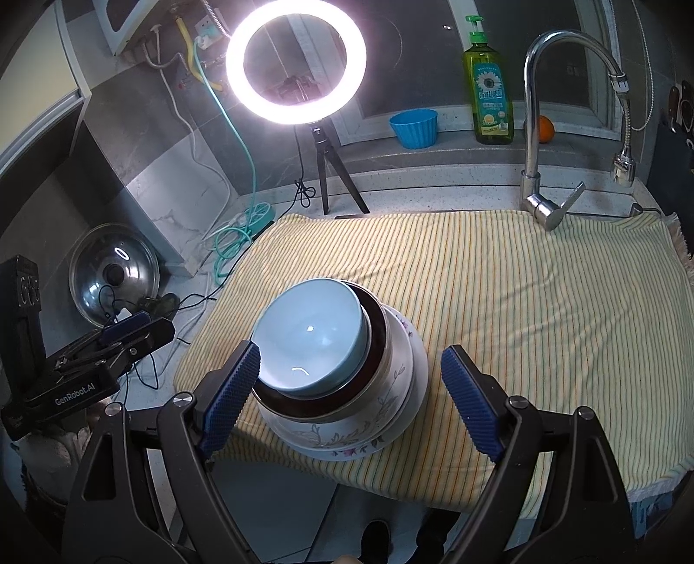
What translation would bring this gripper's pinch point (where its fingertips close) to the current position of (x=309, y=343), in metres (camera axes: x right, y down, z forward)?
(-0.035, 0.022, 0.094)

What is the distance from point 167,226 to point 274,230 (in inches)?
12.32

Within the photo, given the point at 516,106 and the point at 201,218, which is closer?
the point at 516,106

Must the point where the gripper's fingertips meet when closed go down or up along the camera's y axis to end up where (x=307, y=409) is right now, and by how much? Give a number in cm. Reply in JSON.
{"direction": "down", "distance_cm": 6.9}

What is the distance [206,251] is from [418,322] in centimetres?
63.1

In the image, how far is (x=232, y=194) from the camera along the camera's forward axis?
78.2 centimetres

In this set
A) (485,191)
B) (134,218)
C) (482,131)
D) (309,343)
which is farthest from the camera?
(134,218)

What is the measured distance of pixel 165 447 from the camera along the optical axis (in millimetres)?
48

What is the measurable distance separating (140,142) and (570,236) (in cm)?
93.6

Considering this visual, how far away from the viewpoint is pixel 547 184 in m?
0.438

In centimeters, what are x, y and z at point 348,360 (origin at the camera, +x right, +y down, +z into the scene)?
(0.0, 6.1, 18.5)

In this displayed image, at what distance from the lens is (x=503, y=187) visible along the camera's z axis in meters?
0.487

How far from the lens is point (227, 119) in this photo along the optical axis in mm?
454

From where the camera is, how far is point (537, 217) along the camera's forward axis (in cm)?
33.9

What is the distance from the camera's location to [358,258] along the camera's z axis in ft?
1.427

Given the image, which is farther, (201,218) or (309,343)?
(201,218)

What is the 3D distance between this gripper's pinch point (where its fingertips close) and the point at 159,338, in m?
0.135

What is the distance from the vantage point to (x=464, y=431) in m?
0.221

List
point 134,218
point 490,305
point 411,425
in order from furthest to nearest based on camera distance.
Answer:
point 134,218
point 490,305
point 411,425

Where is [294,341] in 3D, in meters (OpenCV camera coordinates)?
(-0.048, 0.059, 0.229)

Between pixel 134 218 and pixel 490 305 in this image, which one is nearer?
pixel 490 305

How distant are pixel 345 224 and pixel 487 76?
416mm

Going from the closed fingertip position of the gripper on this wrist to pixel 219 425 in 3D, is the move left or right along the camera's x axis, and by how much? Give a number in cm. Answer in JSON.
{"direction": "left", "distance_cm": 4.3}

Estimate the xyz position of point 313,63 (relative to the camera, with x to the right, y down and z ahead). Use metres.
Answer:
(-0.084, -0.509, 0.490)

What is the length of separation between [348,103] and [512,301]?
598mm

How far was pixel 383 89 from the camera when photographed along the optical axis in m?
0.541

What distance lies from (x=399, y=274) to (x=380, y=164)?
32.2 centimetres
